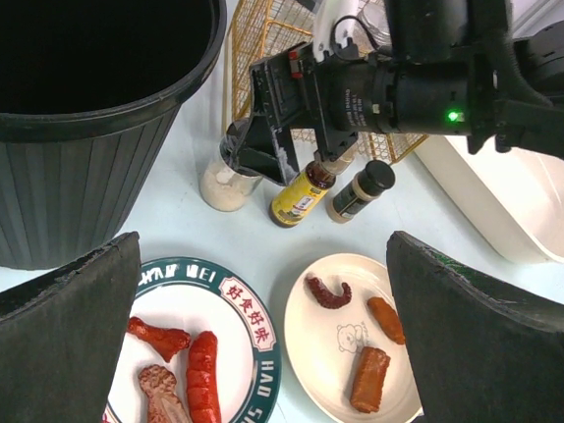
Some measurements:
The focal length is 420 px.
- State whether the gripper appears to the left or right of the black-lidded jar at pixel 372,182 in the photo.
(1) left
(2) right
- 1
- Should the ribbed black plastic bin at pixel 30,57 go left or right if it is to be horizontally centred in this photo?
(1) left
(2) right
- 2
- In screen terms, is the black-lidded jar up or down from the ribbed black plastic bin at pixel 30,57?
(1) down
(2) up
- 1
